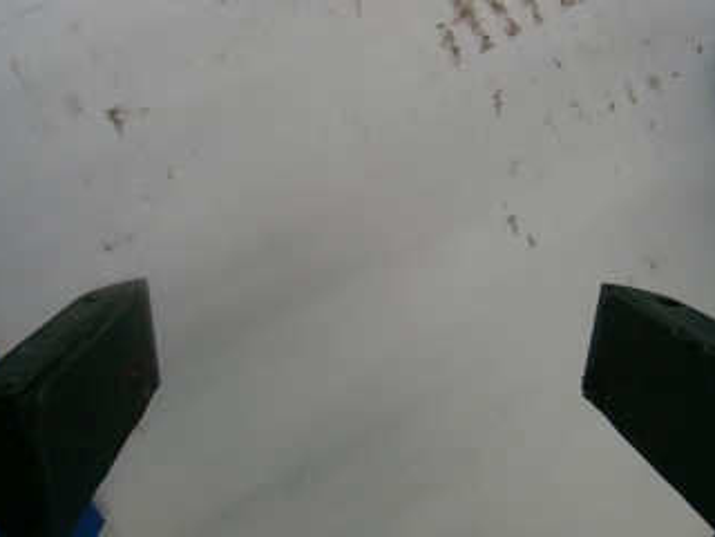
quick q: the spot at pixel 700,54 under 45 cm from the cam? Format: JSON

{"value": true}

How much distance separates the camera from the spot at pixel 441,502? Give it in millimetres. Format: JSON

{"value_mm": 209}

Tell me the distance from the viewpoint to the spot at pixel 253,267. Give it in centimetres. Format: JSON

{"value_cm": 17.5}

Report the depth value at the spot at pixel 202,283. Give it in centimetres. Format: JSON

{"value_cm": 17.1}

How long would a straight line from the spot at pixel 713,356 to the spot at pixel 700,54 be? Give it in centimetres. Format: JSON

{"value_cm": 20.1}

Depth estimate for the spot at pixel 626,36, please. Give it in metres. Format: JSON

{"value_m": 0.205}

